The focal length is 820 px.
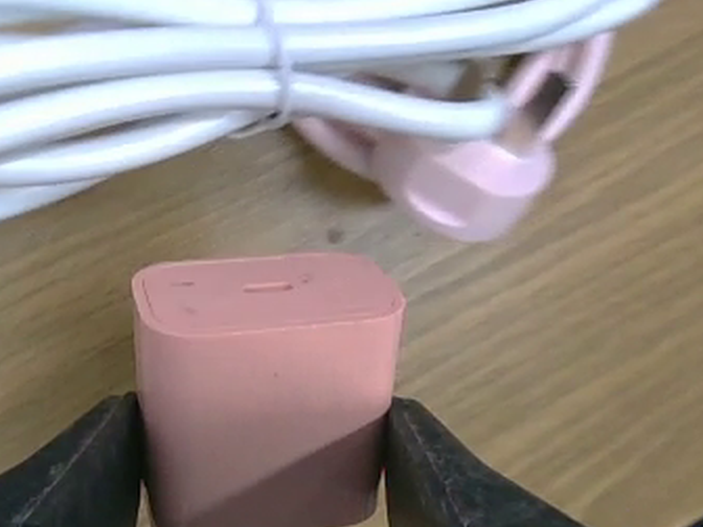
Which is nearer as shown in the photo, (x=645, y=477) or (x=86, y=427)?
(x=86, y=427)

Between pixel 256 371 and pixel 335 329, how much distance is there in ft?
0.04

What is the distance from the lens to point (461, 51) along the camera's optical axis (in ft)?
0.51

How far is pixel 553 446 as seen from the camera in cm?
24.0

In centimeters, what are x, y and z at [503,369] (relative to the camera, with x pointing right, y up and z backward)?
(4.2, -3.0, -23.0)

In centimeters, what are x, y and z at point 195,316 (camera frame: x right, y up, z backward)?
(-2.3, -0.8, -12.1)

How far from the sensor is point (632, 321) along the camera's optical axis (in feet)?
0.80

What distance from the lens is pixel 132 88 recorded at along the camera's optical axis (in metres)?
0.13

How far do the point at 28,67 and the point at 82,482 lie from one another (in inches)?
2.37

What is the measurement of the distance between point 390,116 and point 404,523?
71 mm

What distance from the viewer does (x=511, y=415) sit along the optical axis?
0.766 ft

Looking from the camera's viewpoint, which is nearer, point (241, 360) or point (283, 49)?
point (241, 360)

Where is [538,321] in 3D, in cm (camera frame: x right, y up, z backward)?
(5.2, -1.6, -23.2)

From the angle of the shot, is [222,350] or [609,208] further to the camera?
[609,208]

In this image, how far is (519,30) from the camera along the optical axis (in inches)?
6.20

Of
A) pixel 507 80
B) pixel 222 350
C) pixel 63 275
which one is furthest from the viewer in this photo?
pixel 507 80

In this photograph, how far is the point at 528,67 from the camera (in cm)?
21.2

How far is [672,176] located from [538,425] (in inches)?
3.17

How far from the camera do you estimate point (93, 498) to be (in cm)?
10.6

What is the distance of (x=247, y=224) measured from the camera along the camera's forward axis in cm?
19.9

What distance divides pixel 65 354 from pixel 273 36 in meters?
0.09

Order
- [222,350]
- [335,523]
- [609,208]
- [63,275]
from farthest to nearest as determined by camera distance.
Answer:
[609,208] → [63,275] → [335,523] → [222,350]

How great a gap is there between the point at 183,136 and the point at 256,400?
0.05 m
